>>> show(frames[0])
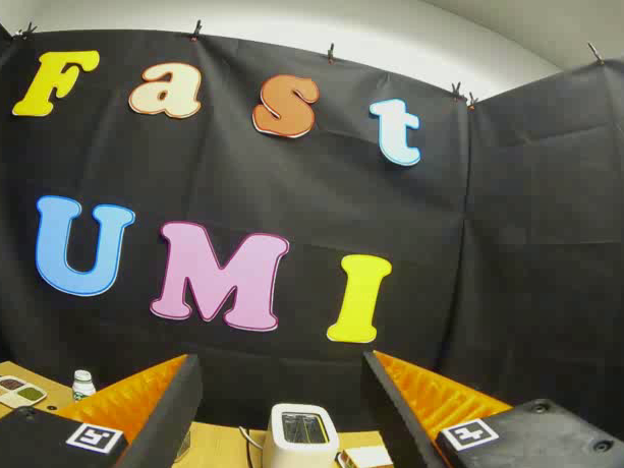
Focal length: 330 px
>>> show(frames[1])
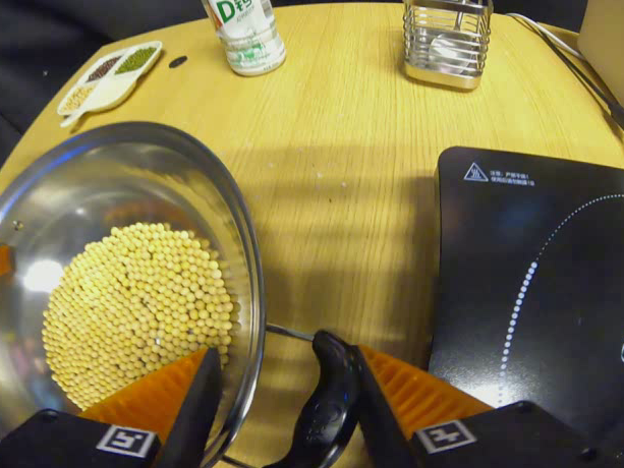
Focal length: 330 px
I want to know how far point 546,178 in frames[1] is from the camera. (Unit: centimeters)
15.3 cm.
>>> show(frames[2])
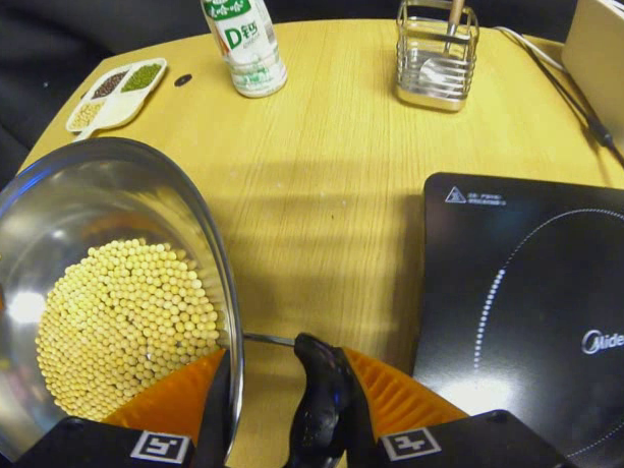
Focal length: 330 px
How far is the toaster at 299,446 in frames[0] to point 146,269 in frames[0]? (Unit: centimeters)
68.6 cm.
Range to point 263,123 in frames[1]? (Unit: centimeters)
28.4 cm.
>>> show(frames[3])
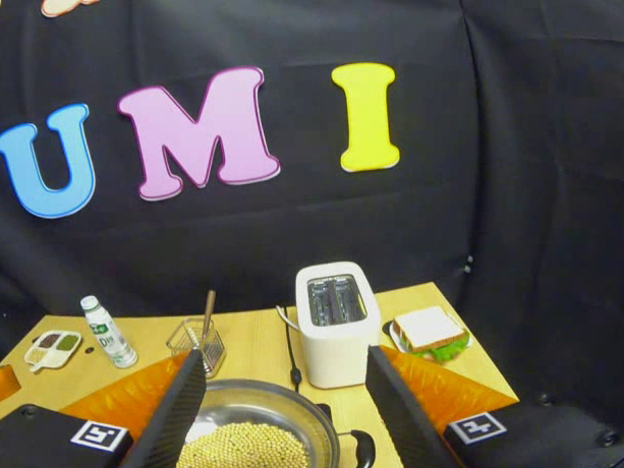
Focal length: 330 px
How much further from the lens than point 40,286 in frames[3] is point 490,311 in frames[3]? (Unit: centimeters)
21.6 cm.
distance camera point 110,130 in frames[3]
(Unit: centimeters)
69.0 cm.
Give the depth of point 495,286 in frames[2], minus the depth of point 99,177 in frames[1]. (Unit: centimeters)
-2.6 cm.
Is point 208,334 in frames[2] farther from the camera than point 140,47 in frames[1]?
No.
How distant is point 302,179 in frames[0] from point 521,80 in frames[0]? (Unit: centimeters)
190.0 cm.
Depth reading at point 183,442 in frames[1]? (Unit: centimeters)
7.0 cm.
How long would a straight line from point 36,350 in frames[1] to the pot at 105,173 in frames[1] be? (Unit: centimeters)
17.3 cm.
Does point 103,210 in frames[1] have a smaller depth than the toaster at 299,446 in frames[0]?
Yes.
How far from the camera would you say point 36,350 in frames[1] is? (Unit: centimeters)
17.3 cm.
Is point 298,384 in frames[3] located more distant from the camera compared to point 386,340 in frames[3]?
No.
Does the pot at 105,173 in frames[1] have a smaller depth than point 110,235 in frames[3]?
Yes.
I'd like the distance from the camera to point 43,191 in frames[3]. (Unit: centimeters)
67.3 cm.
